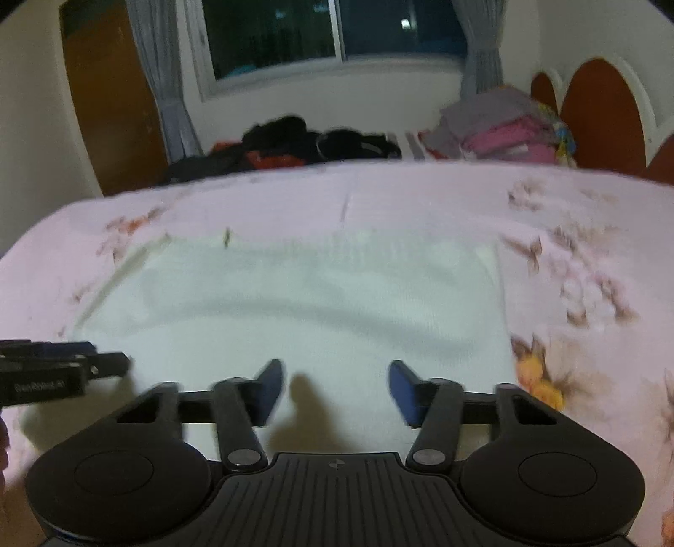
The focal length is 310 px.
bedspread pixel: x=590, y=274
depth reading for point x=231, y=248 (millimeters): 309
